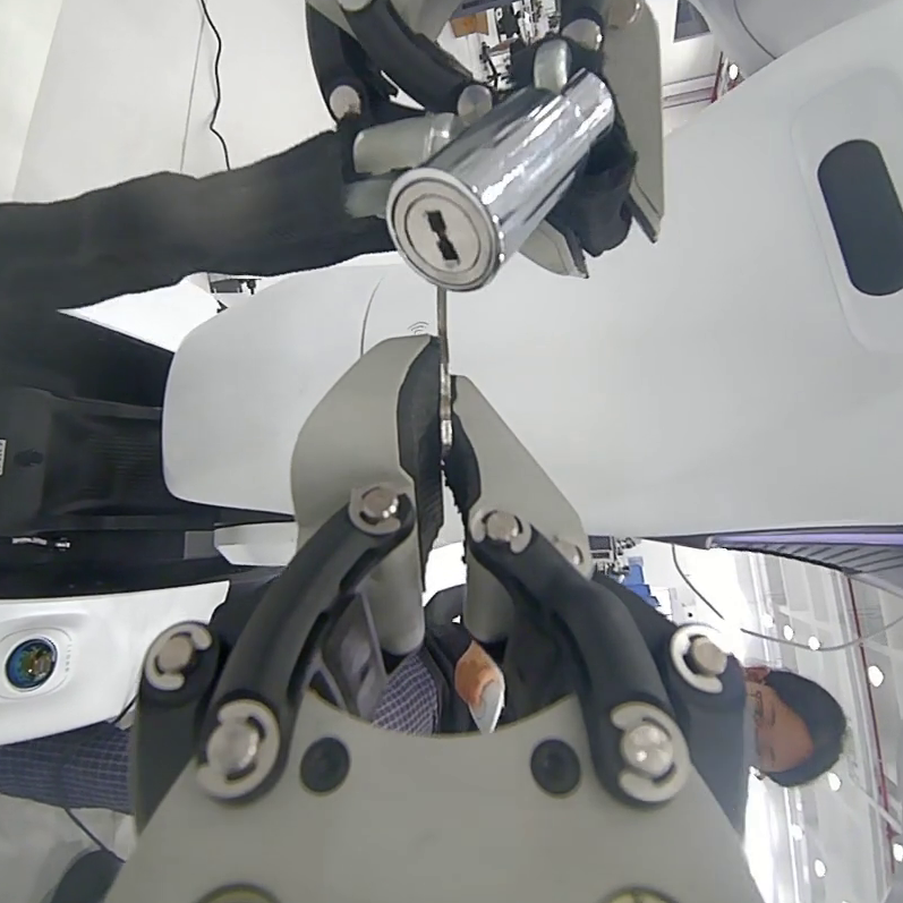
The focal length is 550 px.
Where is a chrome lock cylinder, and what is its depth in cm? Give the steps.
Location: (513, 168)
Opposite edges: (470, 125), (542, 221)
Size in pixels = sqrt((542 - 470)^2 + (221 - 125)^2) = 120 px
True size: about 1.8 cm
Depth = focal length * true size / size in pixels = 550 * 1.8 / 120 = 8.2 cm
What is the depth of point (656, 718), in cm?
5.9
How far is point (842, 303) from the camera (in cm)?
21.2
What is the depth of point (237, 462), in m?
0.38
